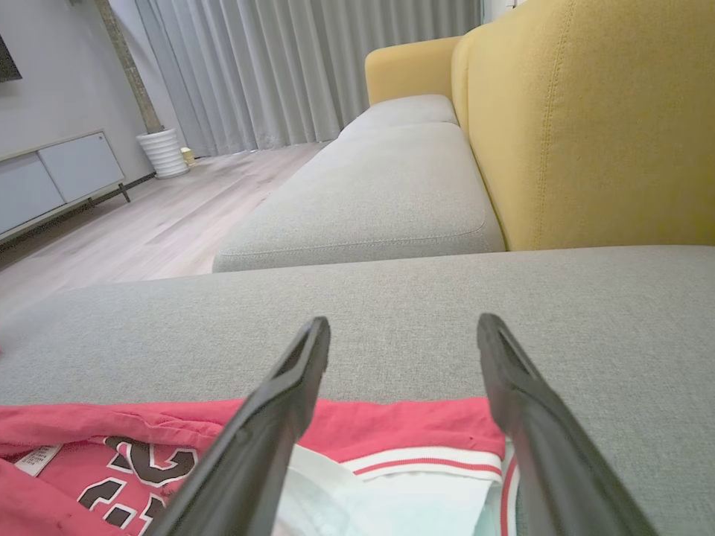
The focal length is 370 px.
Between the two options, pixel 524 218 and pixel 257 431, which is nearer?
pixel 257 431

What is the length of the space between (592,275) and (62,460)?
50.2cm

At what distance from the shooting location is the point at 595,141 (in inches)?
18.05

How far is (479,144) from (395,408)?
97.4cm

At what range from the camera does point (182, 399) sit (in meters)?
0.314

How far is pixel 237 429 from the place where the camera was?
7.0 centimetres

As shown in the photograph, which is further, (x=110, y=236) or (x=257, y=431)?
(x=110, y=236)

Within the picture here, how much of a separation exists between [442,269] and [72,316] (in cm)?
49.5

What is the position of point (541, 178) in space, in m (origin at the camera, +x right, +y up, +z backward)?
(0.267, 0.131, -0.516)

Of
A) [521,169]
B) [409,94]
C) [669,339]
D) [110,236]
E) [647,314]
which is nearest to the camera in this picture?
[669,339]

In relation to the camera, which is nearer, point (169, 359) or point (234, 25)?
point (169, 359)

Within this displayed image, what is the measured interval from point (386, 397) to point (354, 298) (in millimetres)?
149

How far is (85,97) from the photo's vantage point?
2997 mm

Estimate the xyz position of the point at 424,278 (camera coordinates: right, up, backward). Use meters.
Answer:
(0.077, -0.012, -0.420)

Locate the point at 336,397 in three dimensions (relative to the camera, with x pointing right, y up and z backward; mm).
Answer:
(-17, -100, -279)

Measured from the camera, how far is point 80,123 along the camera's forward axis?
9.607ft

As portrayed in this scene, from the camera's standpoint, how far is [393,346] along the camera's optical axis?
31.5 cm

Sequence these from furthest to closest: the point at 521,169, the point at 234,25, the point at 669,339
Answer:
the point at 234,25
the point at 521,169
the point at 669,339

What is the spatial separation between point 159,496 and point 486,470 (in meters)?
0.205

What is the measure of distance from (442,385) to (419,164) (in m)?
0.746

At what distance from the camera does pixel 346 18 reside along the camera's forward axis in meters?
3.372

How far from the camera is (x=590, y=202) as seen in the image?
1.623 feet

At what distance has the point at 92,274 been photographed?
1.726 meters
